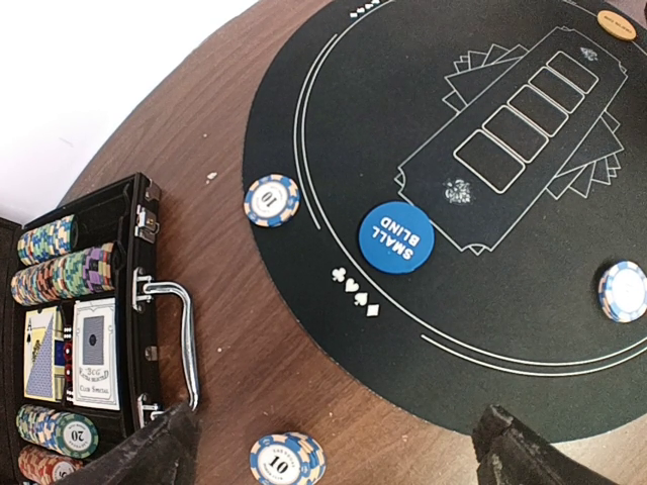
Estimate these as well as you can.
What lateral and vertical jog brings the TCP onto the line toward the black case at 135,197? Answer: Left 16.2 centimeters and up 2.7 centimeters
Say the move that gets the fingers lined up with the blue chip at 396,231. Answer: Right 3.9 centimeters and up 0.9 centimeters
How far past the fingertips, in the pointing direction, is the blue chip at 396,231? Answer: About 14.1 centimeters
How far is the black case at 135,197 from me, looking through this camera? Answer: About 24.3 centimeters
